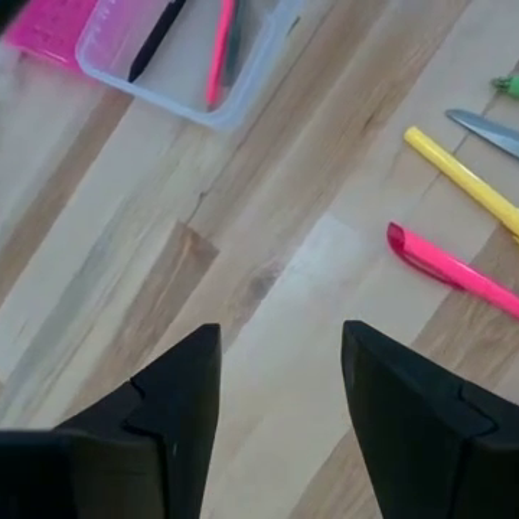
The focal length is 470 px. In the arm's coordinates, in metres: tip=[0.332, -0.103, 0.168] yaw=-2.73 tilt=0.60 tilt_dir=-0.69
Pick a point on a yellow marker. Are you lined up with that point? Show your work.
Yellow marker: pixel (505, 209)
Where the gripper would land, going straight down: (349, 347)
Gap right in the picture ≈ 0.087 m
Gap up in the picture ≈ 0.072 m
Picture right, in the arm's axes = (cos(yaw), sin(yaw)) = (cos(-2.73), sin(-2.73)) = (-0.916, -0.400)
Picture up, in the arm's axes = (-sin(yaw), cos(yaw)) = (0.400, -0.916)
Move = gap right * picture right + gap up * picture up = 0.087 * (-0.916, -0.400) + 0.072 * (0.400, -0.916) = (-0.051, -0.101) m
Goal = tip + move = (0.332, -0.103) + (-0.051, -0.101) = (0.281, -0.204) m
Length of the move = sqrt((-0.051)^2 + (-0.101)^2) = 0.113 m
Lined up (within 0.02 m)? 0.113 >= 0.02, so no
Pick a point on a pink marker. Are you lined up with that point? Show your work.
Pink marker: pixel (505, 294)
Where the gripper would land, going straight down: (349, 347)
Gap right in the picture ≈ 0.084 m
Gap up in the picture ≈ 0.027 m
Picture right, in the arm's axes = (cos(yaw), sin(yaw)) = (cos(-2.73), sin(-2.73)) = (-0.916, -0.400)
Picture up, in the arm's axes = (-sin(yaw), cos(yaw)) = (0.400, -0.916)
Move = gap right * picture right + gap up * picture up = 0.084 * (-0.916, -0.400) + 0.027 * (0.400, -0.916) = (-0.066, -0.058) m
Goal = tip + move = (0.332, -0.103) + (-0.066, -0.058) = (0.266, -0.161) m
Length of the move = sqrt((-0.066)^2 + (-0.058)^2) = 0.088 m
Lined up (within 0.02 m)? 0.088 >= 0.02, so no
